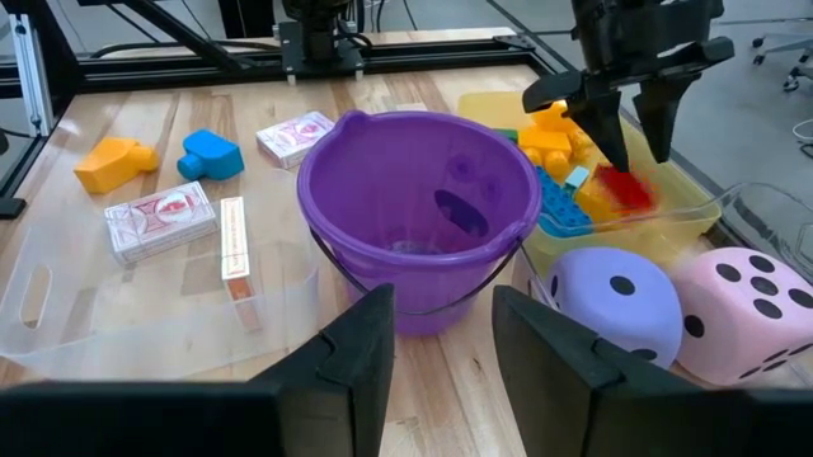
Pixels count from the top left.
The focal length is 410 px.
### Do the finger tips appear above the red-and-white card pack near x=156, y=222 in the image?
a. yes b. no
b

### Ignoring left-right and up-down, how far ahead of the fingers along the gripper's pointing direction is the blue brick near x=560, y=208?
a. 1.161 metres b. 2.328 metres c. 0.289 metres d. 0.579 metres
c

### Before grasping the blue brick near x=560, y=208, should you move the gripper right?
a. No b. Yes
b

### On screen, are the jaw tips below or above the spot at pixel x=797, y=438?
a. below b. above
b

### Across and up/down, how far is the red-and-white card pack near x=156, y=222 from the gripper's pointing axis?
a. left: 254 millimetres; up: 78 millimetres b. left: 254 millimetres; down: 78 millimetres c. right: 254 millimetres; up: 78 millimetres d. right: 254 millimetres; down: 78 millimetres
b

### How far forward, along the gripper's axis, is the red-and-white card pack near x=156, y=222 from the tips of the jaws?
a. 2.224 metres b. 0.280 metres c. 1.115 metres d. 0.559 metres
b

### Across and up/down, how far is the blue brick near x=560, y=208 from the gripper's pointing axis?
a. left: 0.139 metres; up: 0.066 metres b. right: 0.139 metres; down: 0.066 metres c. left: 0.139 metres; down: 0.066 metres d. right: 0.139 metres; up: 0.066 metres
b

